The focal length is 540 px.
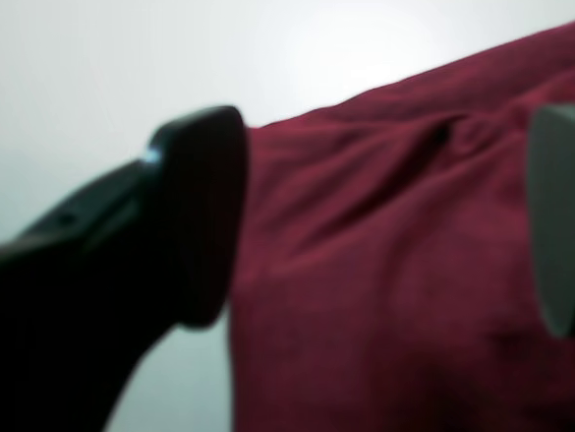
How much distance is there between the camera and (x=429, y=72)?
7.85 inches

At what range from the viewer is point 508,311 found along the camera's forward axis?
0.487ft

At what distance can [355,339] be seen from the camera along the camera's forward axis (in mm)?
174

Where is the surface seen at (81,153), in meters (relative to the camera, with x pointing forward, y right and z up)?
(0.292, -0.101, 0.033)

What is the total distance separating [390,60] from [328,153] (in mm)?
47

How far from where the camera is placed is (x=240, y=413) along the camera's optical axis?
19.3cm

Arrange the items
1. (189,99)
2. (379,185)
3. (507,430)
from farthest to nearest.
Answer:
(189,99), (379,185), (507,430)

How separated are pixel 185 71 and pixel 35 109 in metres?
0.102

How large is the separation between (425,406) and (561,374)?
0.042 meters

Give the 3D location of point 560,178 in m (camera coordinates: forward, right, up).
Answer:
(0.081, 0.045, 0.006)

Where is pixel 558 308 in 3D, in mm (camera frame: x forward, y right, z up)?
(83, 45, -16)

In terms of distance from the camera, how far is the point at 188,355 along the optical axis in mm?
229

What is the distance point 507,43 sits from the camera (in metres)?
0.184

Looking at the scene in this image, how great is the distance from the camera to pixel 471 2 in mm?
202

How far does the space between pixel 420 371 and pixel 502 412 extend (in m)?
0.026

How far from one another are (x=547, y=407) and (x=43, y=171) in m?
0.265

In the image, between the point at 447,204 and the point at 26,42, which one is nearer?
the point at 447,204

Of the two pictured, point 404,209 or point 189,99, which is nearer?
point 404,209

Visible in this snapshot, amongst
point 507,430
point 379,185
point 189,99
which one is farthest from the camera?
point 189,99

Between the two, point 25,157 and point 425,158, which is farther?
point 25,157

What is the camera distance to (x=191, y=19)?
0.277 metres

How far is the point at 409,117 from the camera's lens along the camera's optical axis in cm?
19.9
